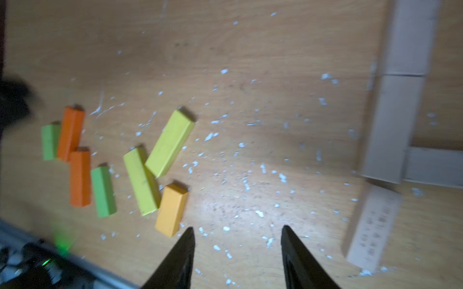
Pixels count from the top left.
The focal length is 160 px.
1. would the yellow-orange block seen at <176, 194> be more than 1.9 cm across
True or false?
True
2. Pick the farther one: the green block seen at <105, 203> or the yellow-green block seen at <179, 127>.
The green block
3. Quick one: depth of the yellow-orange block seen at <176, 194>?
21.4 cm
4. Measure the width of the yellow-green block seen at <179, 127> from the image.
3.2 cm
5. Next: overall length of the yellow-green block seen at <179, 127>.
9.0 cm
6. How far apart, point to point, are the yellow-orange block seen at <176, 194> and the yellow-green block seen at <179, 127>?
8.3 cm
